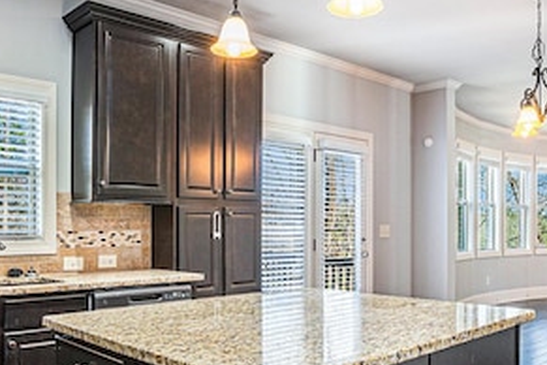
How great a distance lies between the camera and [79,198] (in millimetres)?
3838

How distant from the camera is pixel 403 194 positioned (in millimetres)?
6474

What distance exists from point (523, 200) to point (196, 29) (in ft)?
23.6

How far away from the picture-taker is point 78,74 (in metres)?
3.93

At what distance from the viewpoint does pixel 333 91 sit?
228 inches

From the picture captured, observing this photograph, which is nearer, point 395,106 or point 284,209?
point 284,209

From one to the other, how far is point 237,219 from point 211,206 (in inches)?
9.4

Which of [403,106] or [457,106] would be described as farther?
[457,106]

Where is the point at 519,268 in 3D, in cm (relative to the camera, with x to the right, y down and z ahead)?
(411, 144, 967)

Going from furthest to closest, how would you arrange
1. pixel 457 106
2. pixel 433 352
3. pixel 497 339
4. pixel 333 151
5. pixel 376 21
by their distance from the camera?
pixel 457 106 > pixel 333 151 > pixel 376 21 > pixel 497 339 > pixel 433 352

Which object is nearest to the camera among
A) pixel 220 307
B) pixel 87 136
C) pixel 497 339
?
pixel 497 339

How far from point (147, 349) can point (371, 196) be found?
184 inches

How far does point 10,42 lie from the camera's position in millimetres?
3749

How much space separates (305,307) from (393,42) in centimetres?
349

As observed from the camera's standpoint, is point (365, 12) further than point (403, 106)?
No

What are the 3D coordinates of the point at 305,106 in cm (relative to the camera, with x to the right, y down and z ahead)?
(30, -68, 548)

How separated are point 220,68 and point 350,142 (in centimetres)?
196

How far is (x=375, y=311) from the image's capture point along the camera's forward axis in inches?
85.4

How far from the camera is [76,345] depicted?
6.46 feet

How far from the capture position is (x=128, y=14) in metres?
3.84

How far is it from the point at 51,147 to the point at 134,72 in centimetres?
70

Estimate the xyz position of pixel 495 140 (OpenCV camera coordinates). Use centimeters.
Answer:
(352, -65, 935)

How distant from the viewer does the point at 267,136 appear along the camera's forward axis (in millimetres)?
5141
